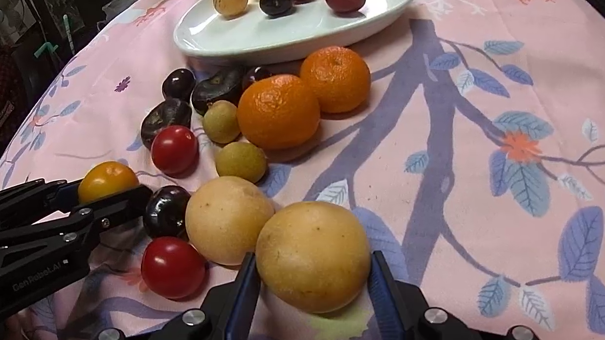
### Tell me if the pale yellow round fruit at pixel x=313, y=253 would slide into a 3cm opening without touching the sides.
no

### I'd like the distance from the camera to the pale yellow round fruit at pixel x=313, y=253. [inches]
4.0

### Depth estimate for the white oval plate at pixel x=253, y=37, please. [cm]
26.6

